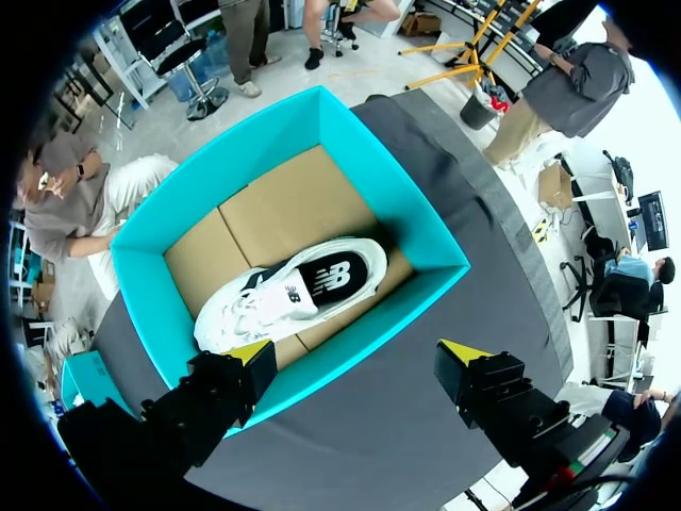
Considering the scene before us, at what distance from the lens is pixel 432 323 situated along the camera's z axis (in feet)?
1.169

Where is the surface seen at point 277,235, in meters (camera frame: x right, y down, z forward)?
(-0.125, -0.041, 0.330)

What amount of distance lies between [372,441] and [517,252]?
19.29 inches

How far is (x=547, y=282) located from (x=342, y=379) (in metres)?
0.536

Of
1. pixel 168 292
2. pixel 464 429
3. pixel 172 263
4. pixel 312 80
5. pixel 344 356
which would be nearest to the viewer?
pixel 344 356

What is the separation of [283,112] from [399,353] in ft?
1.305

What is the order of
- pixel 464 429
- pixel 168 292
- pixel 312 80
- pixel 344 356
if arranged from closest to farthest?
pixel 344 356 < pixel 168 292 < pixel 464 429 < pixel 312 80

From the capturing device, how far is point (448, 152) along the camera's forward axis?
38.9 cm

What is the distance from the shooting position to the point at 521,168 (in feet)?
4.424

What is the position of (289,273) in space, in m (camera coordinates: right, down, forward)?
(-0.074, 0.012, 0.238)

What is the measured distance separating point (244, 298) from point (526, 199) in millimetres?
1941

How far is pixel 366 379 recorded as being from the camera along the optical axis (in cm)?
33.1

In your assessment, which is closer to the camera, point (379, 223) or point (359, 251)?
point (359, 251)

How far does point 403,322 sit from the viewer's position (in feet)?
0.684

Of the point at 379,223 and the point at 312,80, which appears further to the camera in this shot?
the point at 312,80

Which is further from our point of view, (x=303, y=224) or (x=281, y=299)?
(x=303, y=224)

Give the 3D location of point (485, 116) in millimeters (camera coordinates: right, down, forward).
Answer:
(930, -1055, 1170)

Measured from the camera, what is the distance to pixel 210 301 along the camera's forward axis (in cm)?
26.1

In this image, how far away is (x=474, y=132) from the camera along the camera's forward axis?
1360 mm

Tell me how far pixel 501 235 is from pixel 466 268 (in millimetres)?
261

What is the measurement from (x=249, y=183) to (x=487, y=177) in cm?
48.3

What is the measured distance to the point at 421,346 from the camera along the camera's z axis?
13.77 inches

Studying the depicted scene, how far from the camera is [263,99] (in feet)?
3.801
